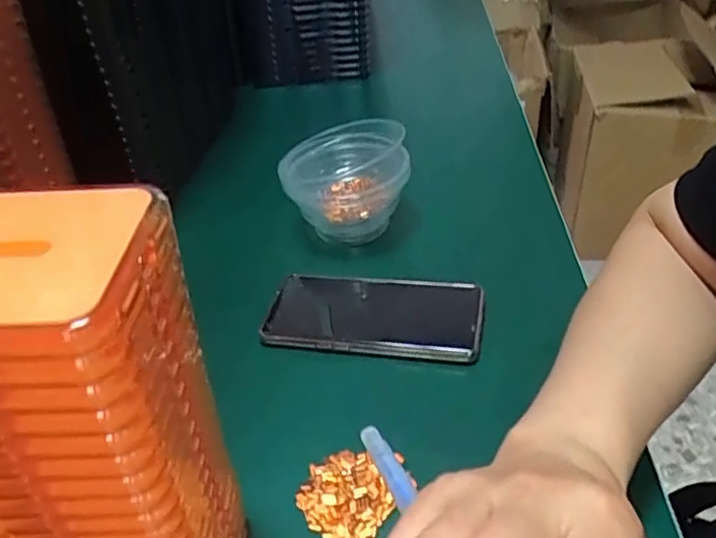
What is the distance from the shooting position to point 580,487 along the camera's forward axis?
7.84 inches

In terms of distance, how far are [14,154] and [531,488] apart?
1.298 ft

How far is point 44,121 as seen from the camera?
0.45 m

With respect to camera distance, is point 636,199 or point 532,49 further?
point 532,49

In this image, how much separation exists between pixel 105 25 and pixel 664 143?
1.72m

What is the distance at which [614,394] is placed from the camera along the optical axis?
296 millimetres

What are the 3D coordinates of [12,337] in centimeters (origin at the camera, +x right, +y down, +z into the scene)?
(-9.6, 1.9, 17.6)

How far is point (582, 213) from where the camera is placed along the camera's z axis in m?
1.84

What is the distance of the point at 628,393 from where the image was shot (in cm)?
30.0

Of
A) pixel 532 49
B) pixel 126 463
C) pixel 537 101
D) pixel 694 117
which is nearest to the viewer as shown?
pixel 126 463

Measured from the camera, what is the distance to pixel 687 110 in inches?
67.21

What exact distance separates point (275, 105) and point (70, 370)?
78.7cm

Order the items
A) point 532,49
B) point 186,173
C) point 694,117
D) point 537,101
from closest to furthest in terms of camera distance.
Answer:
point 186,173 → point 694,117 → point 537,101 → point 532,49

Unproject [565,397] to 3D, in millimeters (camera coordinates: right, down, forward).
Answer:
(99, 61, 302)

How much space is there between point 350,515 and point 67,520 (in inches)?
6.64

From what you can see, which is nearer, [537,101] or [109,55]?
[109,55]

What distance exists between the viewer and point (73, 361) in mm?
180

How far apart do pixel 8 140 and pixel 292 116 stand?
1.928 ft

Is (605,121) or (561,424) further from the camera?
(605,121)

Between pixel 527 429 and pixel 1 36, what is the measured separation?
0.38 meters

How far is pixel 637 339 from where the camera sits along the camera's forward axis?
1.082ft

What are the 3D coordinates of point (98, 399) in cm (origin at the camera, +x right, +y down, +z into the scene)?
(-7.8, 3.9, 19.0)

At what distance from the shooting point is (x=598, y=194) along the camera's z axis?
72.73 inches
